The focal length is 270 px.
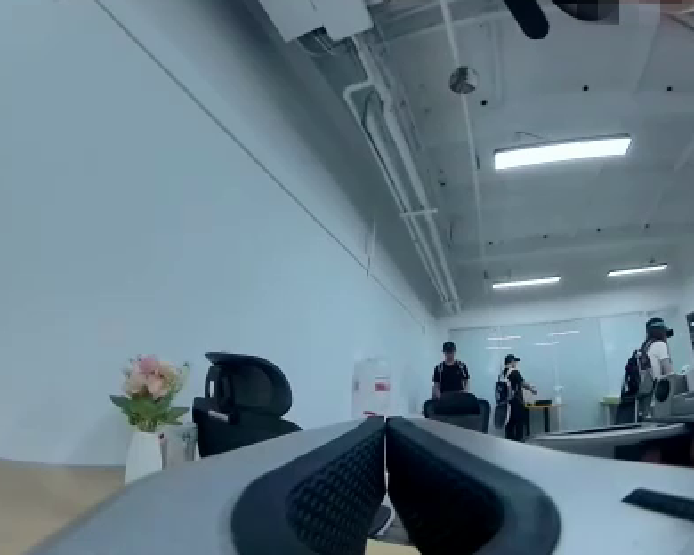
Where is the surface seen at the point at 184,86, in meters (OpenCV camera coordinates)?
(-0.721, -0.819, 0.955)

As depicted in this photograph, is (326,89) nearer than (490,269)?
Yes

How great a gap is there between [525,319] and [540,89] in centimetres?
419.4

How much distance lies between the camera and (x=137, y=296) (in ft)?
2.612

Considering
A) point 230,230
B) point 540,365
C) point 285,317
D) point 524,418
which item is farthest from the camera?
point 540,365

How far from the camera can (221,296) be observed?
1115 millimetres

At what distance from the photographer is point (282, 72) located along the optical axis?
5.196ft

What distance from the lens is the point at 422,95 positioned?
7.441 feet

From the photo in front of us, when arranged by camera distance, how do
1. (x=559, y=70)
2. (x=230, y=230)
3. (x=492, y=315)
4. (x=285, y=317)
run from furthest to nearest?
(x=492, y=315) > (x=559, y=70) > (x=285, y=317) > (x=230, y=230)

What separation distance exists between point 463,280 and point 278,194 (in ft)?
16.251

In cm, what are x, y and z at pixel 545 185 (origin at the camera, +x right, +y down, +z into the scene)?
(270.5, -131.0, 303.2)

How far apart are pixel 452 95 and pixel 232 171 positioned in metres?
2.219

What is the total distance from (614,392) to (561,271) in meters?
2.627

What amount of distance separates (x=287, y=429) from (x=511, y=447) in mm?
644

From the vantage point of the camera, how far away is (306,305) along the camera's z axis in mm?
1657

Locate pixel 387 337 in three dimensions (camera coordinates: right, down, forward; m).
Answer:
(0.420, 0.638, 2.794)

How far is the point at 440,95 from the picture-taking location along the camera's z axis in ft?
7.296

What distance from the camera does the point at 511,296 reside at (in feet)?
16.101

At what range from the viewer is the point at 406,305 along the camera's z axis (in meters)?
3.616

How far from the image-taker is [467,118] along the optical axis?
1742 mm

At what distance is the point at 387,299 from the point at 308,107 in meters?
2.006

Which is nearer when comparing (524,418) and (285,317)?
(285,317)

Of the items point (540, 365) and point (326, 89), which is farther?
point (540, 365)
